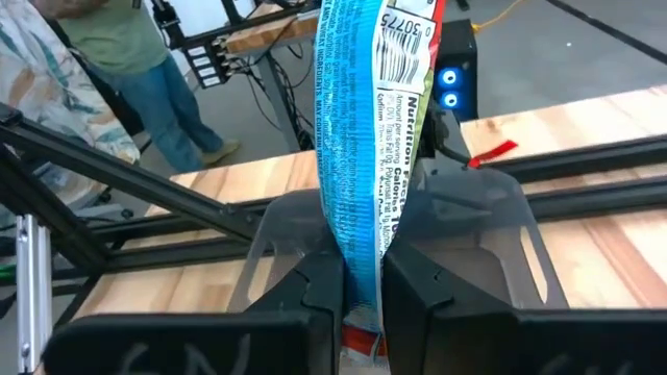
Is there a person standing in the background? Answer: Yes, someone in jeans is standing in the background.
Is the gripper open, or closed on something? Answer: Closed on something
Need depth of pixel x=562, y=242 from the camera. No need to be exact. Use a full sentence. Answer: Seen from the camera, pixel x=562, y=242 lies at a depth of 28 cm.
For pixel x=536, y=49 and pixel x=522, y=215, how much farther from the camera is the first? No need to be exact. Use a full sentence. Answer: Along the optical axis, pixel x=536, y=49 is offset behind pixel x=522, y=215 by 212 cm.
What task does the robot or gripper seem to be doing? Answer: It seems to be moving a packaged item over a clear plastic bin.
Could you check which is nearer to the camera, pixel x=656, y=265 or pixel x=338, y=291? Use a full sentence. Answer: In the comparison between pixel x=656, y=265 and pixel x=338, y=291, the closer to the camera is pixel x=338, y=291.
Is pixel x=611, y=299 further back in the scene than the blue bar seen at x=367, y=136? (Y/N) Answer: Y
